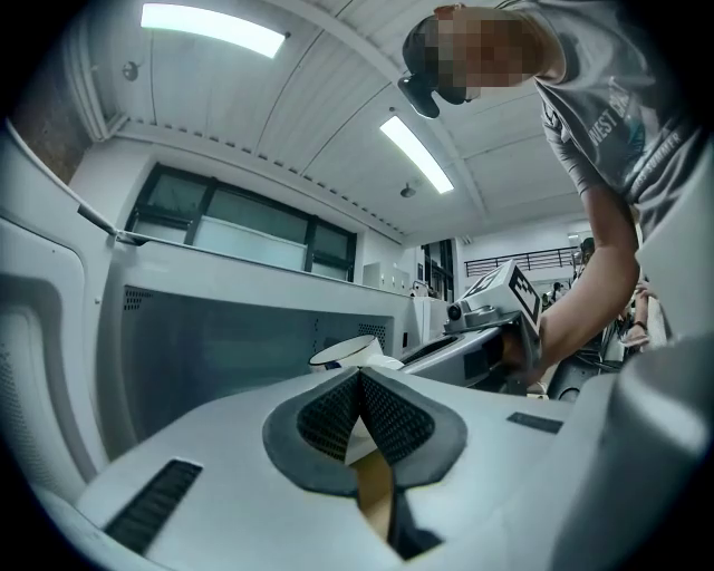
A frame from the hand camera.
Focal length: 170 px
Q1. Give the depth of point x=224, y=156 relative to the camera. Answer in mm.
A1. 1492

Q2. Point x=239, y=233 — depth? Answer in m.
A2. 2.039

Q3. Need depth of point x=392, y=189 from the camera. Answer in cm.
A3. 243.5

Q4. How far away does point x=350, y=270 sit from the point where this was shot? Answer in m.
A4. 3.245

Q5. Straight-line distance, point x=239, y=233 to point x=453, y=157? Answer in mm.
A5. 2891

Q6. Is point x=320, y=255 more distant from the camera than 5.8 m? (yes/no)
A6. no

